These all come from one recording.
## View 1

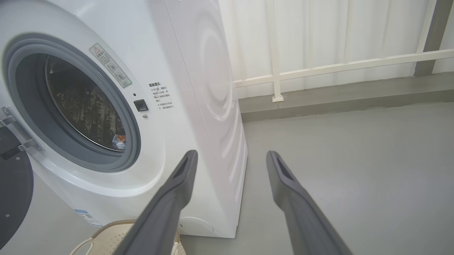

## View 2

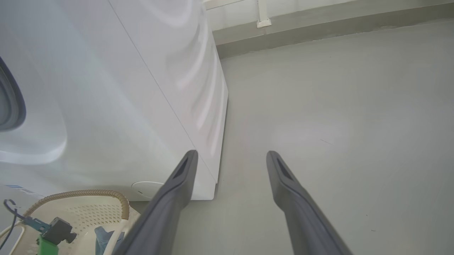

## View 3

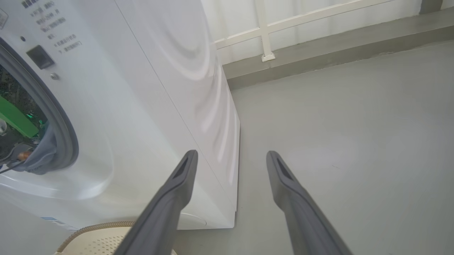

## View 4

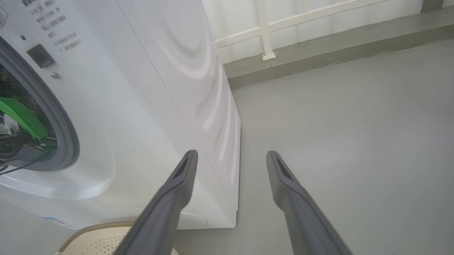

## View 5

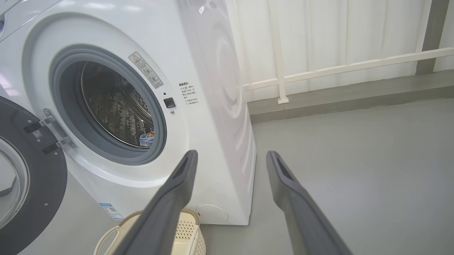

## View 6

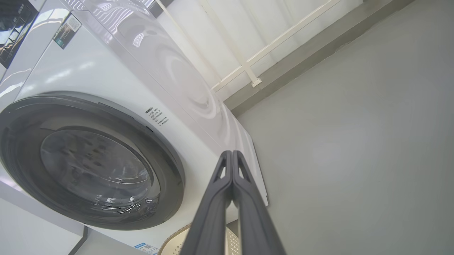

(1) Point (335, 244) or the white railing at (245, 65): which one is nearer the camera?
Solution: point (335, 244)
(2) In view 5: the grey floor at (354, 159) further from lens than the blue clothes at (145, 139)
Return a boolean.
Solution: true
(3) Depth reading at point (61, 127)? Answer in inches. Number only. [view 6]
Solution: 15.6
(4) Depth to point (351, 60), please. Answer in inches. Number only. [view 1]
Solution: 40.9
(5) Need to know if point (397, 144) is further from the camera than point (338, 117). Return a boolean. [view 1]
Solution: false
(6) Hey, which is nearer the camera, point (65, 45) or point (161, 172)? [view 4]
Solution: point (65, 45)
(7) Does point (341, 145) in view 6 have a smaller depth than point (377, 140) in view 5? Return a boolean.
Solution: true
